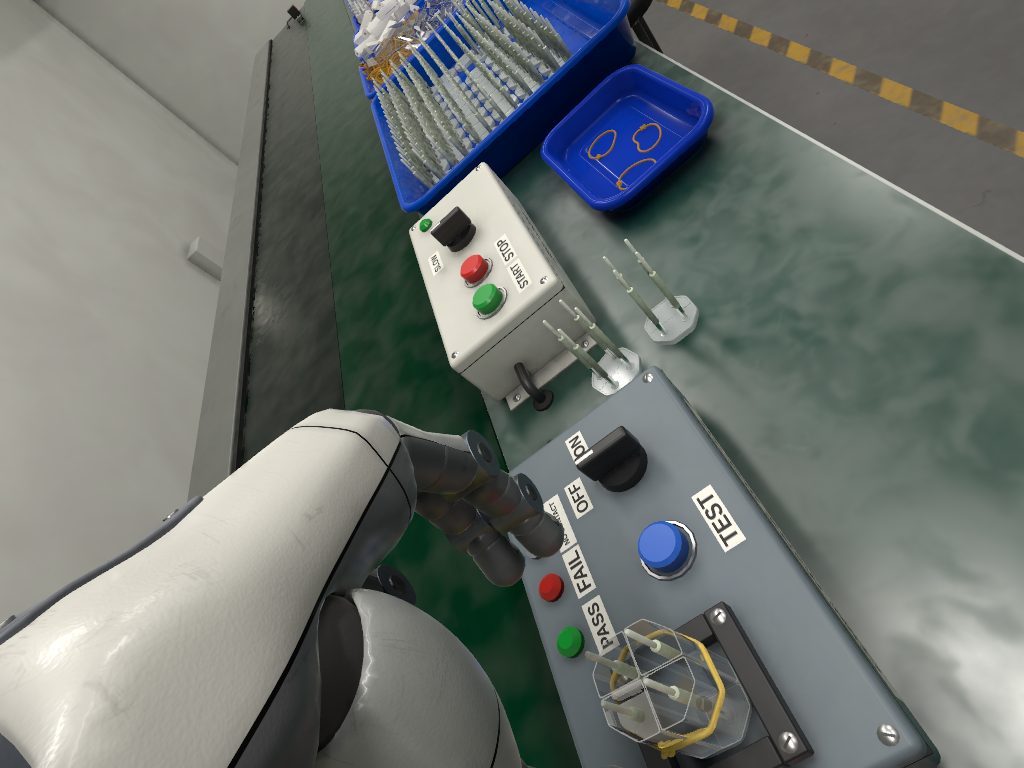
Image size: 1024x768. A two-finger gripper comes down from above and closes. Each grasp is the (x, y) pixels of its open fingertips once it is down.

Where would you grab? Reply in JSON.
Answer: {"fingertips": [[603, 509], [643, 419]]}

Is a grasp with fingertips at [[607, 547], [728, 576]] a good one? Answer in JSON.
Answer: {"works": true}

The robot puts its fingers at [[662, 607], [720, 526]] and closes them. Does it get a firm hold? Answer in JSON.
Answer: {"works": false, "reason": "slips"}

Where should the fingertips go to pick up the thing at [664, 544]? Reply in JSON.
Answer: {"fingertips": [[639, 589], [693, 510]]}

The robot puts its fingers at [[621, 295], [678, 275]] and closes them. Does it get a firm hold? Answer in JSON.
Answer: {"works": true}

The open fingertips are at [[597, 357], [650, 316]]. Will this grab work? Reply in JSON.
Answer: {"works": false, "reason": "slips"}

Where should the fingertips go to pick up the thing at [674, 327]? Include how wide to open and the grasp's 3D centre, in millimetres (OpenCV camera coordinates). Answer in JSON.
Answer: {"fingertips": [[617, 306], [670, 264]], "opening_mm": 41, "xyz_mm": [83, -62, 395]}

